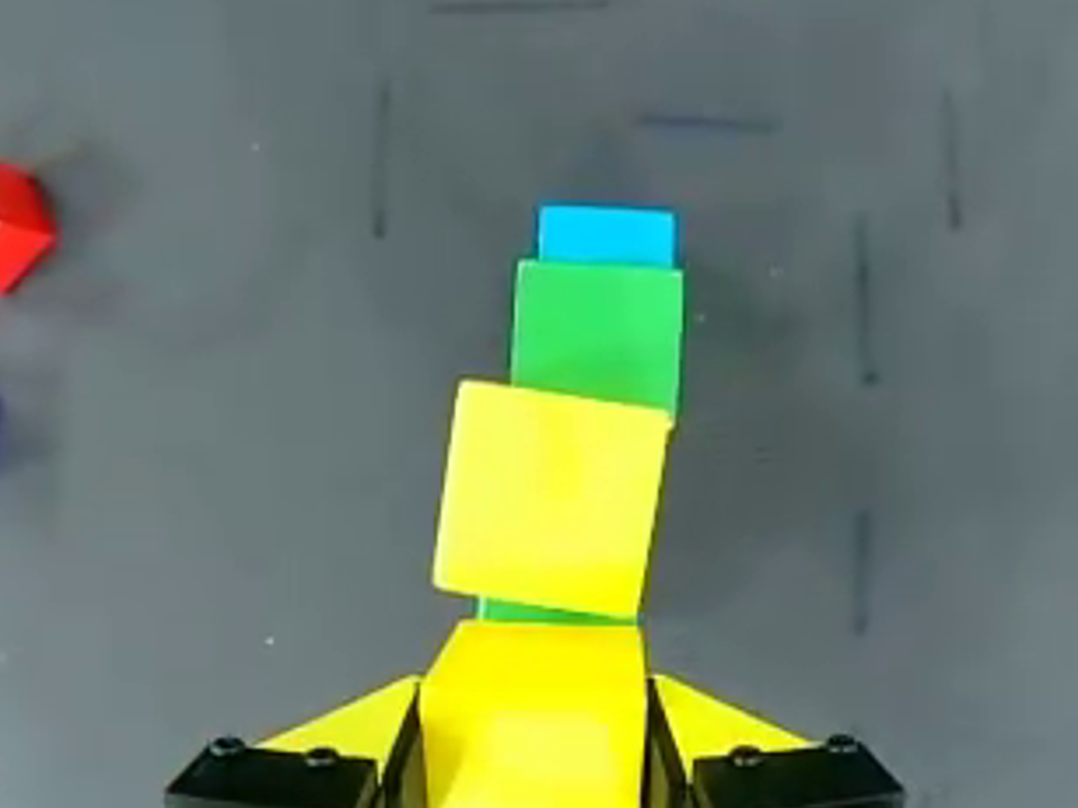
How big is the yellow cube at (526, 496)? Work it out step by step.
Physical size ≈ 2.9 cm
Edges: (445, 483), (653, 517)
Size in pixels = √((653 - 445)² + (517 - 483)²) = 211 px
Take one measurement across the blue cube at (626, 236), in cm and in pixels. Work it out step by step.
Physical size ≈ 2.9 cm
Edges: (540, 232), (673, 239)
Size in pixels = √((673 - 540)² + (239 - 232)²) = 133 px
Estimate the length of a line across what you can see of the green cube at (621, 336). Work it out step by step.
Physical size ≈ 2.9 cm
Edges: (516, 330), (680, 340)
Size in pixels = √((680 - 516)² + (340 - 330)²) = 164 px
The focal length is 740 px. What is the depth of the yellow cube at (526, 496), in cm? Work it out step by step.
Distance from the camera = focal length · physical size / size in pixels = 740 · 2.9 / 211 = 10.2 cm
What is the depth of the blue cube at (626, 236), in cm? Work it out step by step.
Distance from the camera = focal length · physical size / size in pixels = 740 · 2.9 / 133 = 16.1 cm
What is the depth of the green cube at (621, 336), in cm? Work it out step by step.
Distance from the camera = focal length · physical size / size in pixels = 740 · 2.9 / 164 = 13.1 cm
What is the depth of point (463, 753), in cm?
9.1
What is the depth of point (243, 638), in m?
0.193
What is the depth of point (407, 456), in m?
0.190
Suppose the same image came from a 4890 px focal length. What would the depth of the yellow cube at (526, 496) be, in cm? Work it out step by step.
Distance from the camera = focal length · physical size / size in pixels = 4890 · 2.9 / 211 = 67.2 cm
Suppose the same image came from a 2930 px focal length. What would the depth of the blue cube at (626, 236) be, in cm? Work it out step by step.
Distance from the camera = focal length · physical size / size in pixels = 2930 · 2.9 / 133 = 63.9 cm
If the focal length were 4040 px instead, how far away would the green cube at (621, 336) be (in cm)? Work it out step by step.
Distance from the camera = focal length · physical size / size in pixels = 4040 · 2.9 / 164 = 71.4 cm
